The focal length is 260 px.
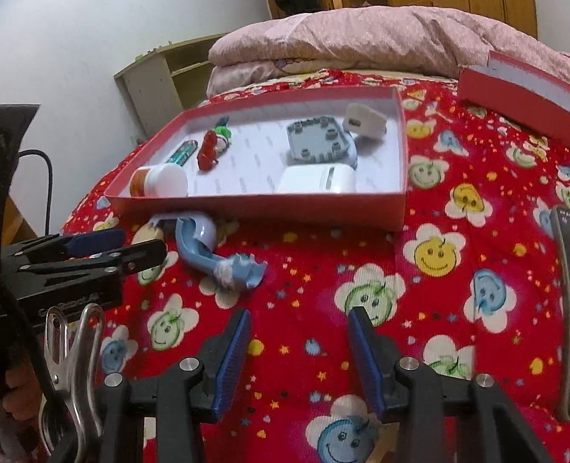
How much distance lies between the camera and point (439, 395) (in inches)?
2.17

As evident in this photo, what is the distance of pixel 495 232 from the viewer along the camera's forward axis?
0.131 metres

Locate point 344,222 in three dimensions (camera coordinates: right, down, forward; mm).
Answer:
(36, -5, 160)

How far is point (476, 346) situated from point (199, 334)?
152 mm

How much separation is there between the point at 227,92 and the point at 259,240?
552 mm

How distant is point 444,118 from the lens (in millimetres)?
222

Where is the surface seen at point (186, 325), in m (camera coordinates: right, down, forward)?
(-0.061, 0.057, 0.147)

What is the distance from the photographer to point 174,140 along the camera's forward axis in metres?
0.321

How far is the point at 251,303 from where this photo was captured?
148 millimetres

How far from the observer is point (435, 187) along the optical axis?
0.170 metres

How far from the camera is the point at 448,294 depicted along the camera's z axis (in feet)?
0.392

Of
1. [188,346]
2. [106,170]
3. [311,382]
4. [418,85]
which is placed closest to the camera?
[311,382]

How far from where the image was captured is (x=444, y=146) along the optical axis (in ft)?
0.627

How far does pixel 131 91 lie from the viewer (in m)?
1.194

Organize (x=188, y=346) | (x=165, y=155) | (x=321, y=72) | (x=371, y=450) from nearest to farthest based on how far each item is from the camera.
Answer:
(x=371, y=450), (x=188, y=346), (x=165, y=155), (x=321, y=72)

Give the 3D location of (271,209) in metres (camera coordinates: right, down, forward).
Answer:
(-0.009, -0.014, 0.166)

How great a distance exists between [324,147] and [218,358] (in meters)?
0.163

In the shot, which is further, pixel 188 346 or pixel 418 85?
pixel 418 85

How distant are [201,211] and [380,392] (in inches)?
6.39

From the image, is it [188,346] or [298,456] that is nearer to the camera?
[298,456]

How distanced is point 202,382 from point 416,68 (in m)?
0.747

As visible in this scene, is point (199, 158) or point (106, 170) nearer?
point (199, 158)

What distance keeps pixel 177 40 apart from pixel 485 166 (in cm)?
208.1
